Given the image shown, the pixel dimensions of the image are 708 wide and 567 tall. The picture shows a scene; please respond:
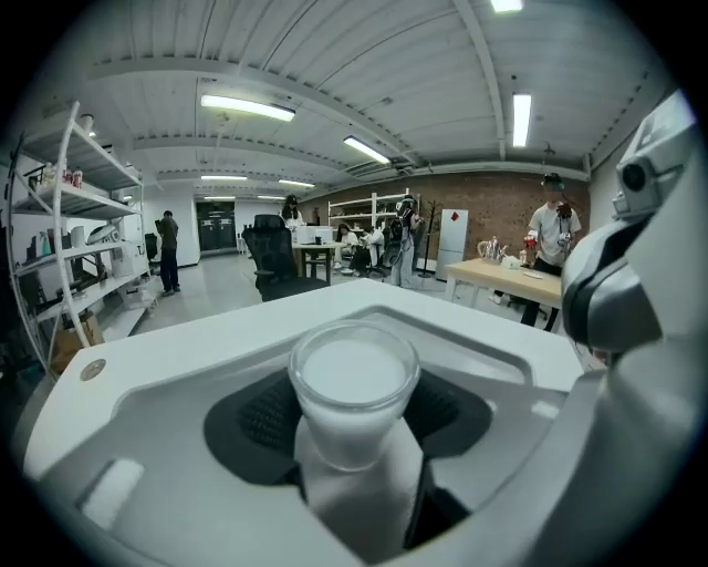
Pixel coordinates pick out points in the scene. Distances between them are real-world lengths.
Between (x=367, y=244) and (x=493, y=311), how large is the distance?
237.3cm

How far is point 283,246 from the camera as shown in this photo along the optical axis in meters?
1.516

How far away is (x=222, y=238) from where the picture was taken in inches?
201.40

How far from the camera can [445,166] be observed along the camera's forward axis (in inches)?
108.76

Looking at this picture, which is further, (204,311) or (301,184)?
(301,184)

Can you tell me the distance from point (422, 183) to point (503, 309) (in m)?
3.194

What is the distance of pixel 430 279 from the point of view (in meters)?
3.189

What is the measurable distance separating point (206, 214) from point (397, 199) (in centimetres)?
634.2

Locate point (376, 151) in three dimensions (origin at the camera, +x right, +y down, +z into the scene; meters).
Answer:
(0.398, -2.342, 2.497)

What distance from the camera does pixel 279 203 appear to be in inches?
222.91

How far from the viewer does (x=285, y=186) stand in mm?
5032

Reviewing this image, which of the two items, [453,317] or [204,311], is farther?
[204,311]

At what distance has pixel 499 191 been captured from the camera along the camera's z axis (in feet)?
7.927

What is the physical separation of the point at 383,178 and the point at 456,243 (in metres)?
2.656

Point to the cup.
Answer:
(354, 381)

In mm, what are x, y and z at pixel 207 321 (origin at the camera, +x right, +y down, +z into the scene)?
(-255, 67, 232)

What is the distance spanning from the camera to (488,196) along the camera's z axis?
259.3cm

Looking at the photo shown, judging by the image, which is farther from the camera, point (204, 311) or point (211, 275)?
point (211, 275)
